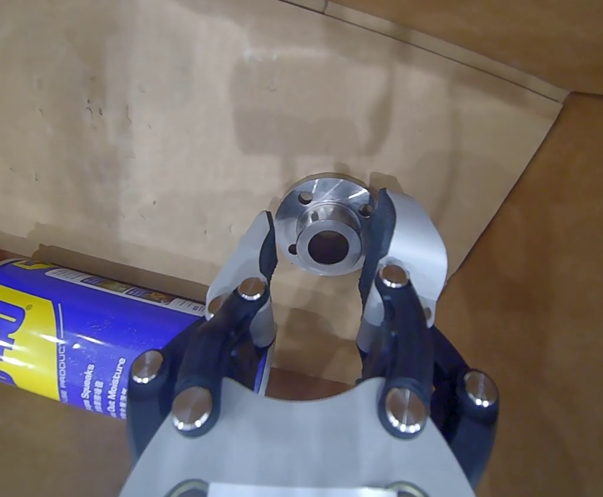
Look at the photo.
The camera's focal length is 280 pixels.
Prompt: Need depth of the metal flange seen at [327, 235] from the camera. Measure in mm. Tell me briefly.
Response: Somewhere near 130 mm.

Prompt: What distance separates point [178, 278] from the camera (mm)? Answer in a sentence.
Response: The camera is 179 mm from point [178, 278].

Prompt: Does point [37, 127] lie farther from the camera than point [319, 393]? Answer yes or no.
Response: No

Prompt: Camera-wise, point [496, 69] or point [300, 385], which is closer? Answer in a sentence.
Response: Point [496, 69] is in front.

